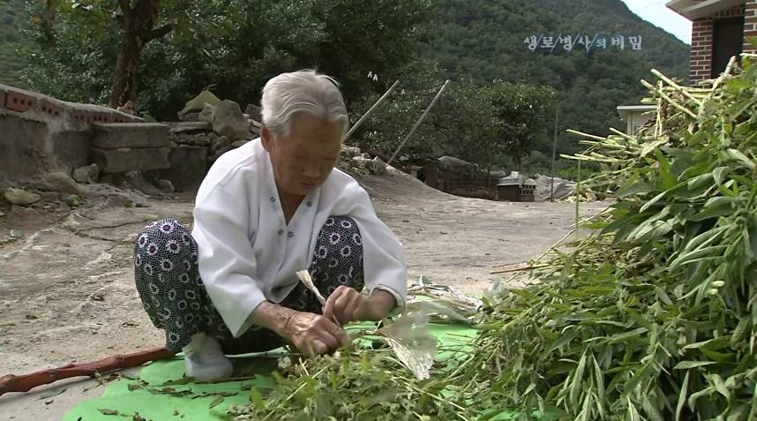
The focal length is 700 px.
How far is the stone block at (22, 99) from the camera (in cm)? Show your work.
Edges: (5, 93), (36, 101)
Physical size ≈ 23.2 cm
Size in the image = √((36 − 5)² + (101 − 93)²) = 32 px
Distance from the camera = focal length × physical size / size in the image = 700 × 23.2 / 32 = 507.5 cm
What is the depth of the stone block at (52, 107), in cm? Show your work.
Edges: (38, 100), (61, 112)
Physical size ≈ 20.2 cm
Size in the image = √((61 − 38)² + (112 − 100)²) = 26 px
Distance from the camera = focal length × physical size / size in the image = 700 × 20.2 / 26 = 543.8 cm
